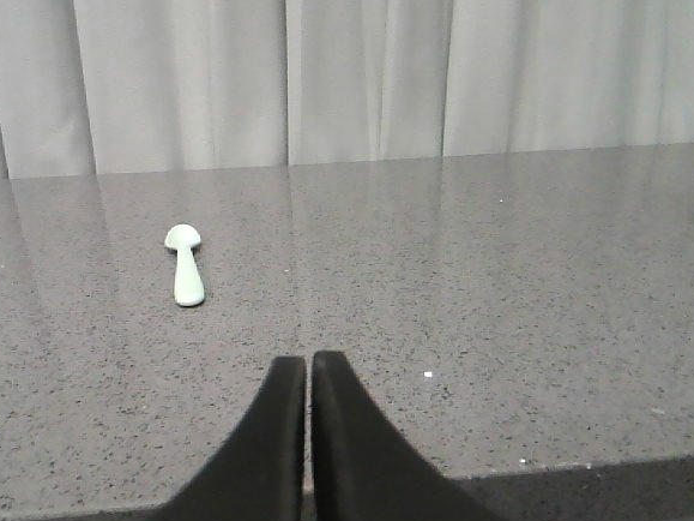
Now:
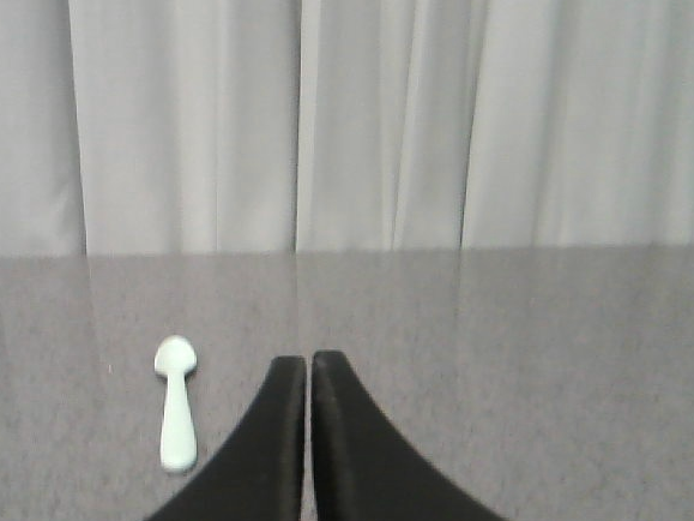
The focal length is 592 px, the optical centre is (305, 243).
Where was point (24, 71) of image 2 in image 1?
[27, 0]
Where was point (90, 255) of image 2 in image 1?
[99, 173]
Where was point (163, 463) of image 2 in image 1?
[177, 301]
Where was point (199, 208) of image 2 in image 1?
[197, 127]
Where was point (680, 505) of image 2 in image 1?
[601, 313]
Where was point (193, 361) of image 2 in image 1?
[198, 241]
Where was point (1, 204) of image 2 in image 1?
[14, 129]
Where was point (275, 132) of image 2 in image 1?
[264, 51]
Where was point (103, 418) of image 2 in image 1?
[125, 279]
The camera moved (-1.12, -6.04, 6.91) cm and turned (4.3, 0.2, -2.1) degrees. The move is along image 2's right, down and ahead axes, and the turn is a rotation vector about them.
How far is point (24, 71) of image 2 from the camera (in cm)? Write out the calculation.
Same point in image 1: (27, 0)
Lens distortion: small
Corrected for the turn = (27, 0) rotated by (-4.3, -0.2, 2.1) degrees = (40, 40)
Disparity in y = 40 - 71 = -31 px
Pixels from centre = 40 - 243 = -203 px
Depth = (focal length * move down - pixels from centre * move ahead) / disparity = (592 * (-6.04) - (-203) * 6.91) / (-31) = (-3575.68 - (-1402.73)) / (-31) = -2172.95 / (-31) = 70.1 cm
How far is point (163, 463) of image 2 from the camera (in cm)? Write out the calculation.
Same point in image 1: (177, 301)
Lens distortion: small
Corrected for the turn = (177, 301) rotated by (-4.3, -0.2, 2.1) degrees = (171, 341)
Disparity in y = 341 - 463 = -122 px
Pixels from centre = 341 - 243 = 98 px
Depth = (focal length * move down - pixels from centre * move ahead) / disparity = (592 * (-6.04) - 98 * 6.91) / (-122) = (-3575.68 - 677.18) / (-122) = -4252.86 / (-122) = 34.9 cm
